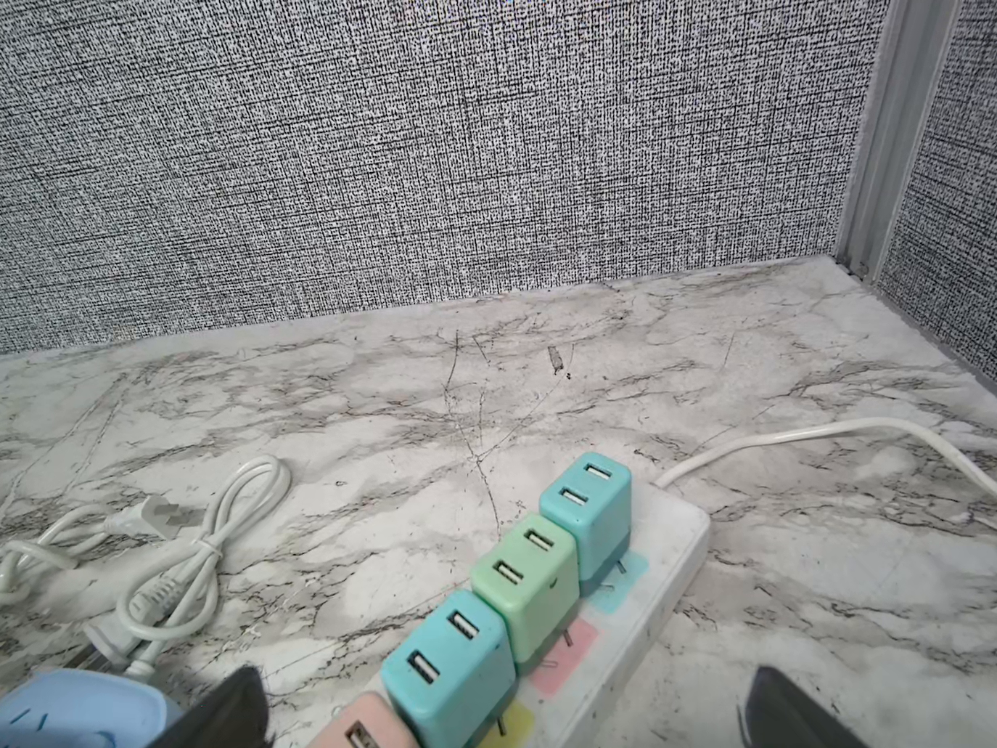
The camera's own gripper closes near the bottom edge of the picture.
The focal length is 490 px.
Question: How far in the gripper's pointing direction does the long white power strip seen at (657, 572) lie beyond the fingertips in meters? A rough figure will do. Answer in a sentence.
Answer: The remaining forward travel before the fingers are even with the long white power strip seen at (657, 572) is 0.11 m.

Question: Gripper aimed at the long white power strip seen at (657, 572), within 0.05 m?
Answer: No.

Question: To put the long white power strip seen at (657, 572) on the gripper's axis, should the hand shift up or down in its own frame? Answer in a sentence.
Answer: For pointing at the long white power strip seen at (657, 572), the required vertical shift in the gripper's own frame is down.

